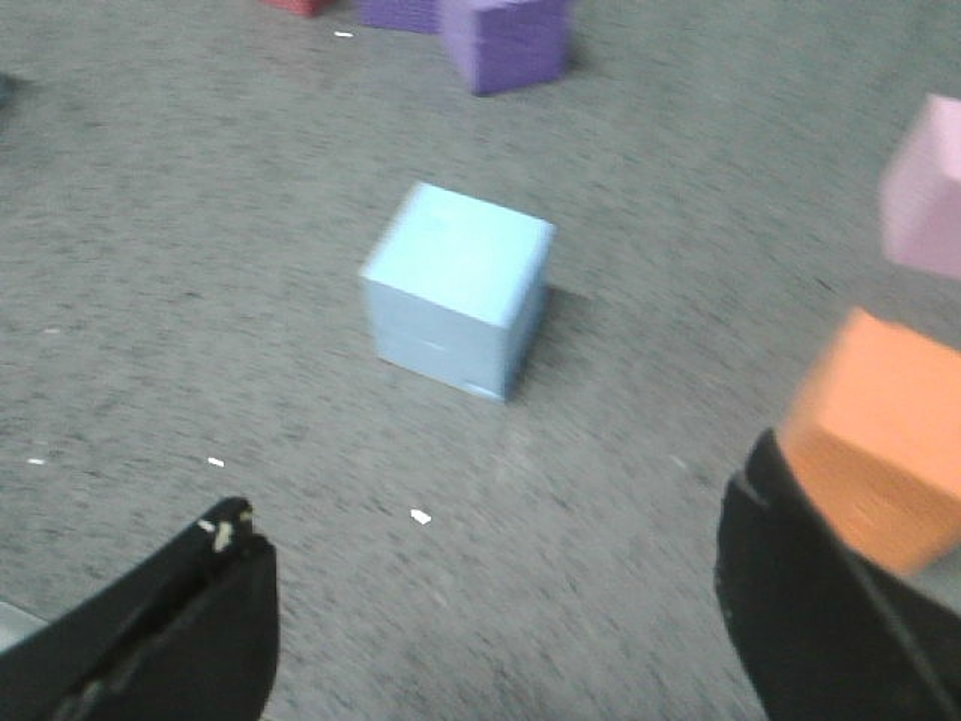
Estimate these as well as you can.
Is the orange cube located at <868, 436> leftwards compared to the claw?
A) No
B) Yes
A
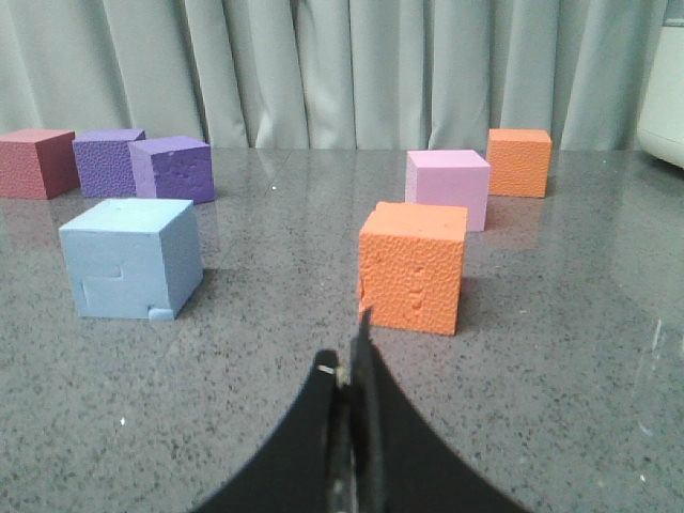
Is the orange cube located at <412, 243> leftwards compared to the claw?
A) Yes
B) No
B
